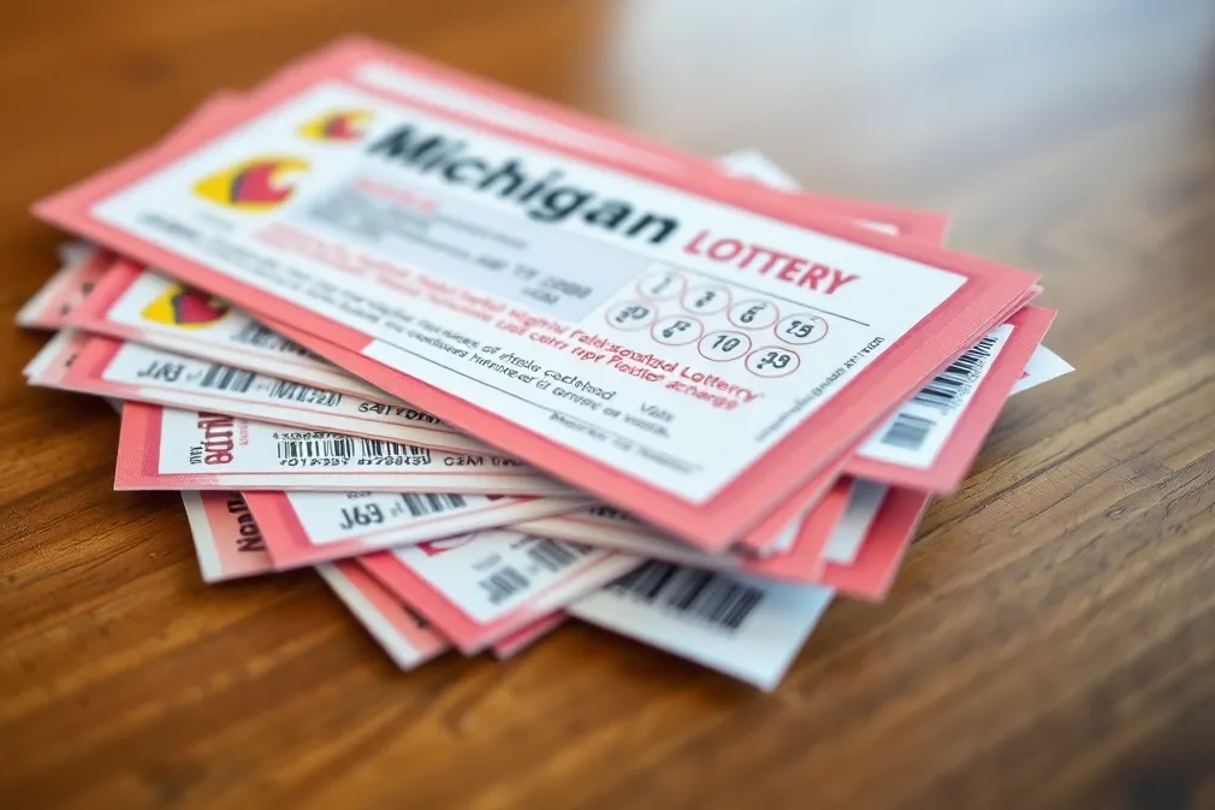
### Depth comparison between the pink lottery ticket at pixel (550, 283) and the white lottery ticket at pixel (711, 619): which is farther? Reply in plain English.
Of the pink lottery ticket at pixel (550, 283) and the white lottery ticket at pixel (711, 619), the one with the larger depth is the pink lottery ticket.

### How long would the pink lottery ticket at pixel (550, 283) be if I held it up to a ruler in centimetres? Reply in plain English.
In real life, the pink lottery ticket at pixel (550, 283) is about 15.0 centimetres long.

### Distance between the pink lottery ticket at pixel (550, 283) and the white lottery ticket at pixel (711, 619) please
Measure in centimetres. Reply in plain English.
The segment joining the pink lottery ticket at pixel (550, 283) and the white lottery ticket at pixel (711, 619) has a length of 7.0 centimetres.

